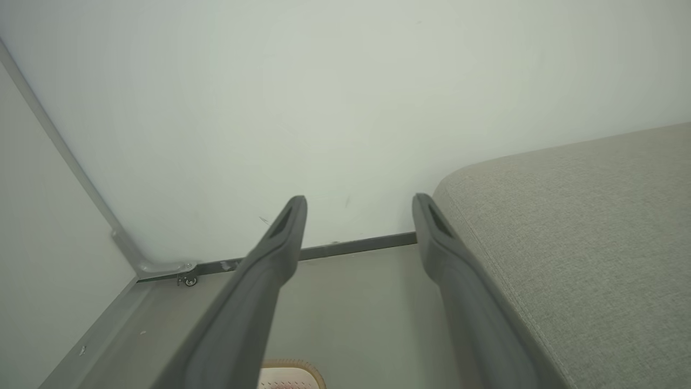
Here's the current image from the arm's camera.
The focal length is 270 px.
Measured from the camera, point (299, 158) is 742 millimetres away.
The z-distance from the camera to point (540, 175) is 399 millimetres.
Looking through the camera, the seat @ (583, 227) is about 296 millimetres away.
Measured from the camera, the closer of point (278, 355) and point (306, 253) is point (278, 355).
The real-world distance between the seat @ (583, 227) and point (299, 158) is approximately 622 millimetres.
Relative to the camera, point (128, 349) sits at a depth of 740 millimetres.
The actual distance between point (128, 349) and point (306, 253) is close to 581 millimetres.
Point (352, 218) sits 844 millimetres from the camera.
